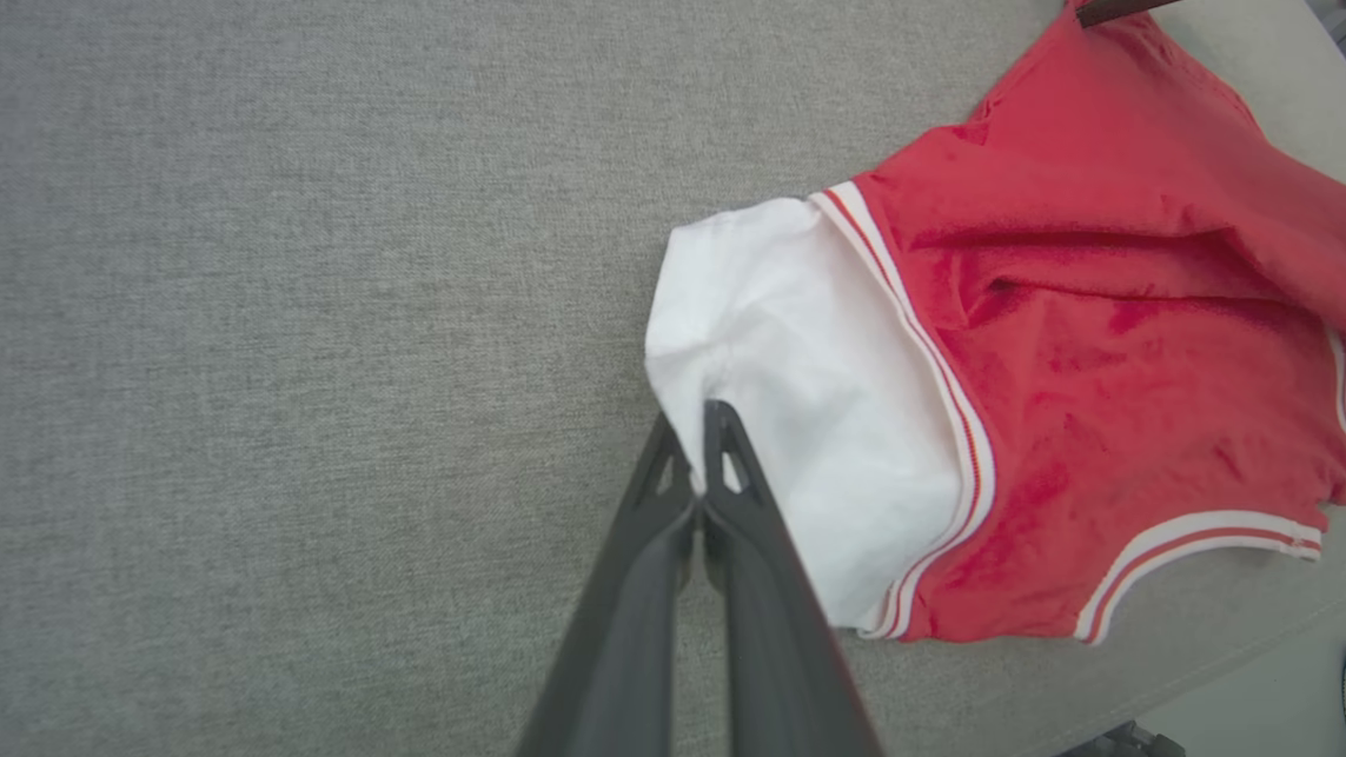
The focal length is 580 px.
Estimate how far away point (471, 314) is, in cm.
16.3
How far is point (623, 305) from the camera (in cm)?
17.6
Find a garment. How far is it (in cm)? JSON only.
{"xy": [1151, 298], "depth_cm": 22.4}
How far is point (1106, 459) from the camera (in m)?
0.20
